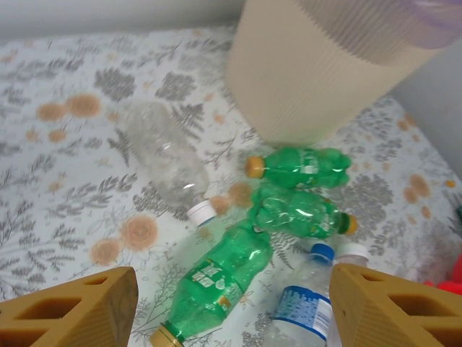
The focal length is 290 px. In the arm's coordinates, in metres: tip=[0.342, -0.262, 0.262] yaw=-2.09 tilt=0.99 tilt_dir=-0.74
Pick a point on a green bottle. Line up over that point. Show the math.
Green bottle: pixel (214, 285)
Where the gripper would land: (161, 316)
Error right in the image ≈ 0.043 m
Error up in the image ≈ 0.025 m
Image right, in the arm's axes = (cos(yaw), sin(yaw)) = (cos(-2.09), sin(-2.09)) = (-0.496, -0.868)
Image up, in the arm's axes = (-sin(yaw), cos(yaw)) = (0.868, -0.496)
Move = error right × image right + error up × image up = 0.043 × (-0.496, -0.868) + 0.025 × (0.868, -0.496) = (0.000, -0.050) m
New position = tip + move = (0.342, -0.262) + (0.000, -0.050) = (0.342, -0.312) m
Distance to move = √(0.000² + (-0.050)²) = 0.050 m
Lined up already (within 0.02 m)? 0.050 ≥ 0.02, so no
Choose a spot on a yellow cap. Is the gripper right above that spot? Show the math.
Yellow cap: pixel (255, 163)
Where the gripper would land: (161, 316)
Error right in the image ≈ 0.102 m
Error up in the image ≈ 0.183 m
Image right, in the arm's axes = (cos(yaw), sin(yaw)) = (cos(-2.09), sin(-2.09)) = (-0.496, -0.868)
Image up, in the arm's axes = (-sin(yaw), cos(yaw)) = (0.868, -0.496)
Move = error right × image right + error up × image up = 0.102 × (-0.496, -0.868) + 0.183 × (0.868, -0.496) = (0.108, -0.179) m
New position = tip + move = (0.342, -0.262) + (0.108, -0.179) = (0.450, -0.441) m
Distance to move = √(0.108² + (-0.179)²) = 0.209 m
Lined up (within 0.02 m)? 0.209 ≥ 0.02, so no
